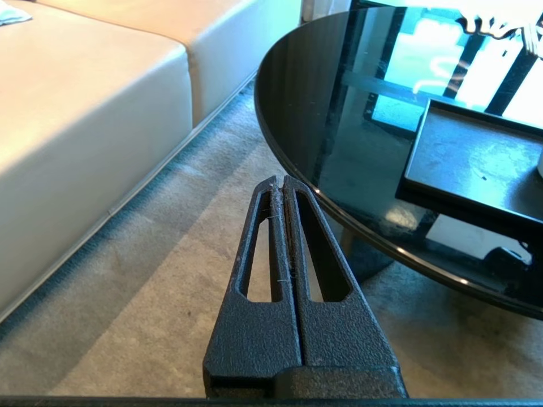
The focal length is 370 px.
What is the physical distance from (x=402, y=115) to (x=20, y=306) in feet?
3.010

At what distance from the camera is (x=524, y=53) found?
883 millimetres

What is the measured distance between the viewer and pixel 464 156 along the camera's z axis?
0.596 meters

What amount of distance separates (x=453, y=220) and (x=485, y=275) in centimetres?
8.6

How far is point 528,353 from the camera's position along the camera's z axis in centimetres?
84.2

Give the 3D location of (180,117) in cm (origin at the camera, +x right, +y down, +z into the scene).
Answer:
(-25.0, -23.4, 99.6)

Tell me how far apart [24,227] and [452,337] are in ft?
3.010

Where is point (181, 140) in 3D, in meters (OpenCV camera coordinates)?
(-0.261, -0.181, 1.056)

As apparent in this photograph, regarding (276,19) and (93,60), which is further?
(276,19)

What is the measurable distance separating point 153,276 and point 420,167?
0.663m

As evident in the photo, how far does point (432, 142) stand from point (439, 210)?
0.149 metres

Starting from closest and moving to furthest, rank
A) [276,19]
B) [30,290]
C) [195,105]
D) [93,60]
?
[30,290] → [93,60] → [195,105] → [276,19]

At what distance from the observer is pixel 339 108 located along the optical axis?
68.2 centimetres

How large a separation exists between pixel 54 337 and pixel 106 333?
112mm

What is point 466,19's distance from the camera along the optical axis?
101.2 centimetres

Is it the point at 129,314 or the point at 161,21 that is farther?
the point at 161,21

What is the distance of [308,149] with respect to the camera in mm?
592

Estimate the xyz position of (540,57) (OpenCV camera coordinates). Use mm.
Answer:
(605, -330, 870)

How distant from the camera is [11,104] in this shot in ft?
2.149

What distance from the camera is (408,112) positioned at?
687 millimetres

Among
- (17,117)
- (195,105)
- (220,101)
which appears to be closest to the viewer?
(17,117)

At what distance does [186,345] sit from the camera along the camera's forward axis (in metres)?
0.788

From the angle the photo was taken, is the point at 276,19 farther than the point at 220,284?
Yes
